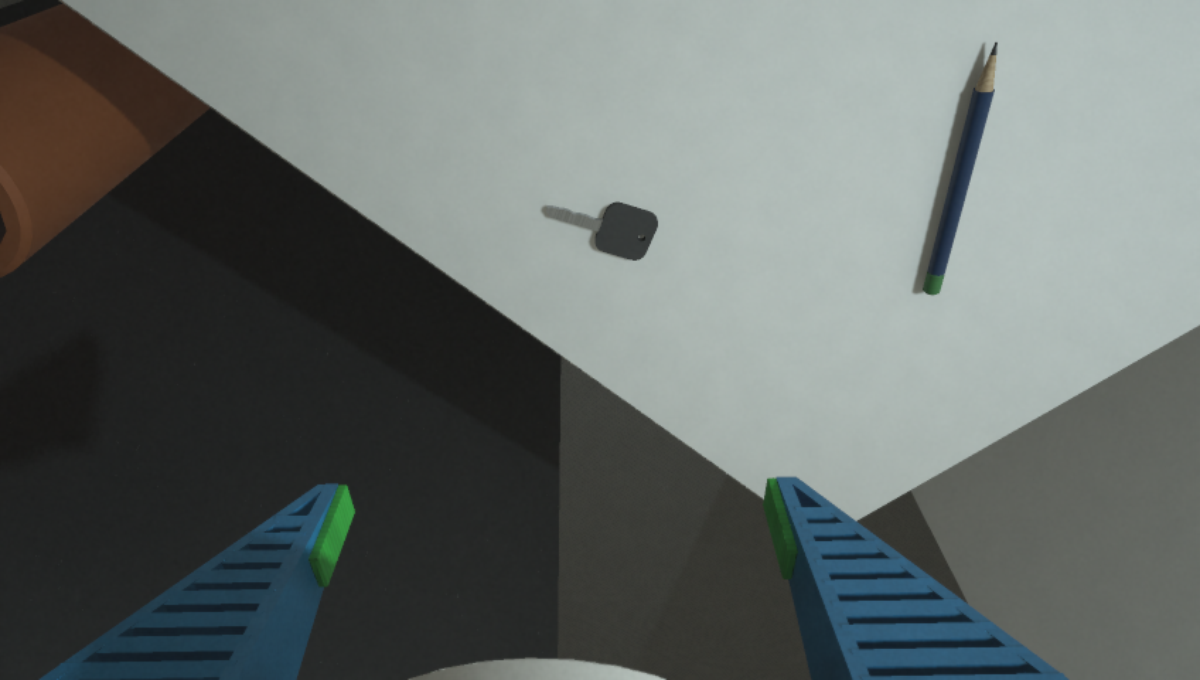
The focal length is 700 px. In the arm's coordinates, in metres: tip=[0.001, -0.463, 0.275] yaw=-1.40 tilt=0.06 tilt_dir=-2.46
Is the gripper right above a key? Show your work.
Key: at (614, 228)
Where the gripper would land: (562, 155)
Gap right in the picture ≈ 0.024 m
Gap up in the picture ≈ -0.038 m
Picture right, in the arm's axes = (cos(yaw), sin(yaw)) = (cos(-1.40), sin(-1.40)) = (0.170, -0.985)
Picture up, in the arm's axes = (-sin(yaw), cos(yaw)) = (0.985, 0.170)
Move = gap right · picture right + gap up · picture up = 0.024 · (0.170, -0.985) + (-0.038) · (0.985, 0.170) = (-0.033, -0.030) m
Goal = tip + move = (0.001, -0.463) + (-0.033, -0.030) = (-0.032, -0.493) m
Length of the move = √((-0.033)² + (-0.030)²) = 0.045 m
Lined up (within 0.02 m)? 0.045 ≥ 0.02, so no
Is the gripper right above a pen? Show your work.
Pen: at (961, 174)
Where the gripper would land: (562, 155)
Gap right in the picture ≈ 0.187 m
Gap up in the picture ≈ -0.011 m
Picture right, in the arm's axes = (cos(yaw), sin(yaw)) = (cos(-1.40), sin(-1.40)) = (0.170, -0.985)
Picture up, in the arm's axes = (-sin(yaw), cos(yaw)) = (0.985, 0.170)
Move = gap right · picture right + gap up · picture up = 0.187 · (0.170, -0.985) + (-0.011) · (0.985, 0.170) = (0.021, -0.186) m
Goal = tip + move = (0.001, -0.463) + (0.021, -0.186) = (0.022, -0.649) m
Length of the move = √(0.021² + (-0.186)²) = 0.187 m
Lined up (within 0.02 m)? 0.187 ≥ 0.02, so no
